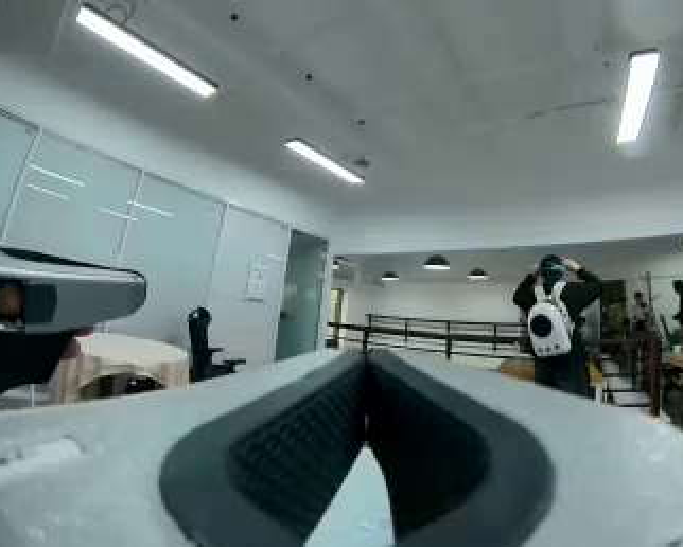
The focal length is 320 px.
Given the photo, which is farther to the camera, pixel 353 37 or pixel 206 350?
pixel 206 350

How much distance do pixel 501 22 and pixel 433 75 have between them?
909 millimetres

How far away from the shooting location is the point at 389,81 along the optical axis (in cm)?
289.4

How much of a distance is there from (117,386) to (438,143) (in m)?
4.563

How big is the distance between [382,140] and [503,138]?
1677 mm

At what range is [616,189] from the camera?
2871mm

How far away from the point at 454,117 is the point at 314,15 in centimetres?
206.2

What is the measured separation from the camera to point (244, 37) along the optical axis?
2.418m

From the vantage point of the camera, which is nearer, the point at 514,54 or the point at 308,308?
the point at 514,54

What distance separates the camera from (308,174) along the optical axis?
15.046 feet

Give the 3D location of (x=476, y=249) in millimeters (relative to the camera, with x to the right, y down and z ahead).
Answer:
(1727, -265, 3900)

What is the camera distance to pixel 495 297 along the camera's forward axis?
6447 millimetres

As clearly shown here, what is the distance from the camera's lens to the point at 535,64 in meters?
2.217

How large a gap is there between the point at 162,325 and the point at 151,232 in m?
0.934

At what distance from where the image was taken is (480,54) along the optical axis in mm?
2262

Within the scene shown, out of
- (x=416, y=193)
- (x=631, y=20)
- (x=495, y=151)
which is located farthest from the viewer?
(x=416, y=193)

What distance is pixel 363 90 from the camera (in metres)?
3.103

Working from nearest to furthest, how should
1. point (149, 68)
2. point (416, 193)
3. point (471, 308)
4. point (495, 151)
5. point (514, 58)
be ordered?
point (514, 58)
point (149, 68)
point (495, 151)
point (416, 193)
point (471, 308)

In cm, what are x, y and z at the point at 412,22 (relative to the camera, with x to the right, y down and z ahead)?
(57.6, -206.3, 205.5)

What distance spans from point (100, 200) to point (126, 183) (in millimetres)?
294

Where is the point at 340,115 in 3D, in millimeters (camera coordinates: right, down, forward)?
(-36, -1916, 3559)

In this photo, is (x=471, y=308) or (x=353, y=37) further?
(x=471, y=308)

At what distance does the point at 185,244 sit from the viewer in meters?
3.254
